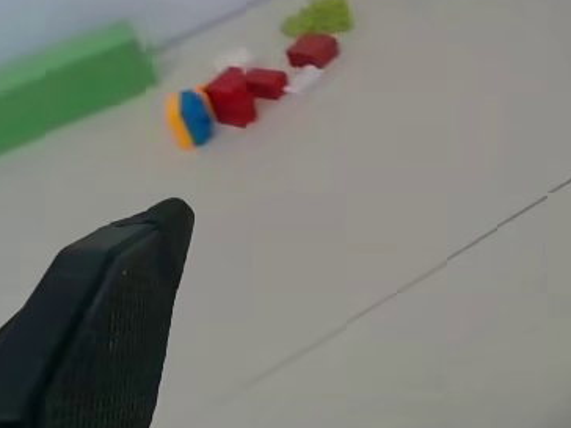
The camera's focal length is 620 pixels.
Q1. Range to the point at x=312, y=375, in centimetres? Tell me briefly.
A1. The depth is 28.2 cm.

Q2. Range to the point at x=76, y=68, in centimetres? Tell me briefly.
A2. The depth is 55.1 cm.

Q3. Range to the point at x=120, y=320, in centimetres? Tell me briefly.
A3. The depth is 7.6 cm.

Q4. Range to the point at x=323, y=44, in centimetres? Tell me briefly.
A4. The depth is 49.0 cm.

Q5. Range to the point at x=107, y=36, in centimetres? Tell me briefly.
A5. The depth is 57.2 cm.

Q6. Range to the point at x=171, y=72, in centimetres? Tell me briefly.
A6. The depth is 58.0 cm.

